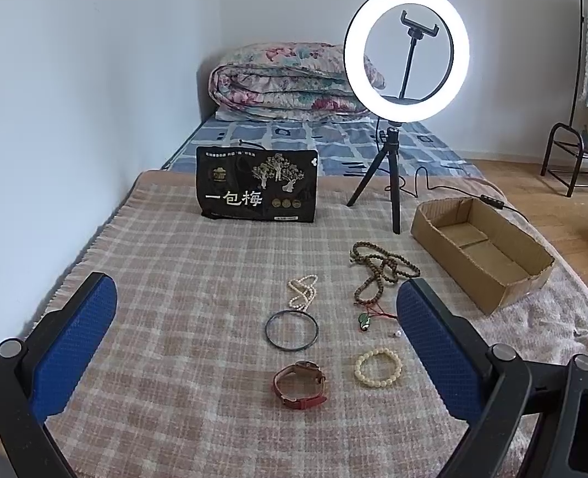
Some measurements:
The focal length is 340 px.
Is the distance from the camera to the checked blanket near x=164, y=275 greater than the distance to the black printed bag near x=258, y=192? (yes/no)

no

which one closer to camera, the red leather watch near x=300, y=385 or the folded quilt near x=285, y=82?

the red leather watch

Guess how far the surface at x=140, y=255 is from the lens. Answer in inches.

about 21.8 inches

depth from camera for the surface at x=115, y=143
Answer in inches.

about 25.3 inches

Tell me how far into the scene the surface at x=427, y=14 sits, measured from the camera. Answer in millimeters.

about 479 millimeters

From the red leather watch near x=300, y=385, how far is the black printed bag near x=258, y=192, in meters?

about 0.388 meters

